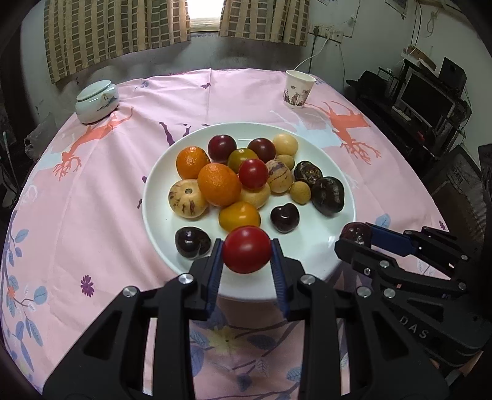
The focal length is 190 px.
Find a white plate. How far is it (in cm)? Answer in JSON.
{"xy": [307, 252], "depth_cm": 19.6}
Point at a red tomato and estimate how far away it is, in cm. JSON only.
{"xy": [247, 253], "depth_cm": 10.5}
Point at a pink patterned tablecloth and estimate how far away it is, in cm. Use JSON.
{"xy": [101, 191], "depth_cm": 22.4}
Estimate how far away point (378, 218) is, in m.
0.229
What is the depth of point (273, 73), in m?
0.546
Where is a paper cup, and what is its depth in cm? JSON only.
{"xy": [297, 89], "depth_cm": 36.7}
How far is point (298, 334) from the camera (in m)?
0.146
